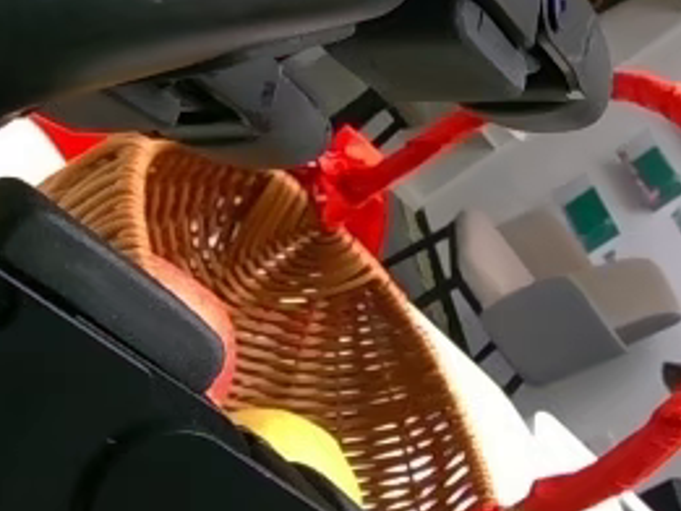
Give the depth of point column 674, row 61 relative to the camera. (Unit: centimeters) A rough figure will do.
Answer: 387 centimeters
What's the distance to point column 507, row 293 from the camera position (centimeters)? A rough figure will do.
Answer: 303 centimeters
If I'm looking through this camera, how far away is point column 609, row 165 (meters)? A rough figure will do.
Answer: 3.70 meters
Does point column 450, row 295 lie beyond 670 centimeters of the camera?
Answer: nope
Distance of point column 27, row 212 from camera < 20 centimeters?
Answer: yep
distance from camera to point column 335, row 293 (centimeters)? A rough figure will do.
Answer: 42 centimeters
